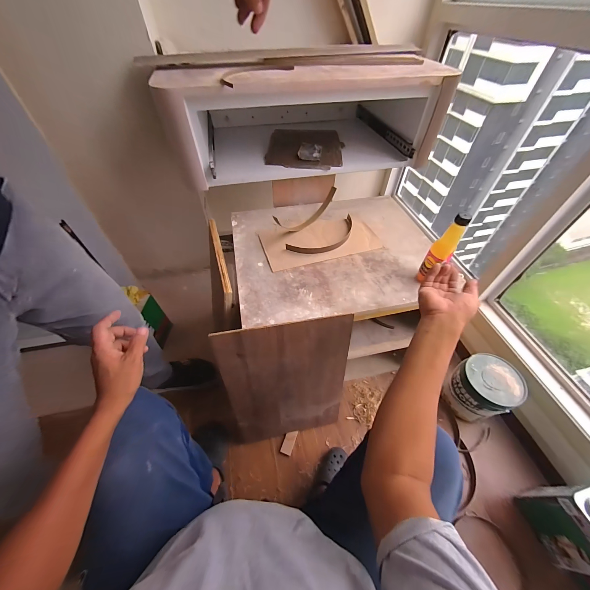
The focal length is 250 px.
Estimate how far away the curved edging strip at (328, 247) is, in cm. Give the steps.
Edge pixels: (286, 249), (351, 218)
Actual size ≈ 22.3 cm
Size in the image = sqrt((351 - 286)^2 + (249 - 218)^2) = 72 px
Distance from the camera = focal length * actual size / size in the image = 250 * 22.3 / 72 = 77.4 cm
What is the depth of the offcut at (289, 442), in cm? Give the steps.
Edge pixels: (296, 431), (287, 456)
Actual size ≈ 9.2 cm
Size in the image = sqrt((296 - 287)^2 + (456 - 431)^2) = 27 px
Distance from the camera = focal length * actual size / size in the image = 250 * 9.2 / 27 = 85.2 cm
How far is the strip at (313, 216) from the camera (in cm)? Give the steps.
Edge pixels: (273, 220), (336, 189)
Actual size ≈ 23.3 cm
Size in the image = sqrt((336 - 273)^2 + (220 - 189)^2) = 70 px
Distance from the camera = focal length * actual size / size in the image = 250 * 23.3 / 70 = 83.2 cm
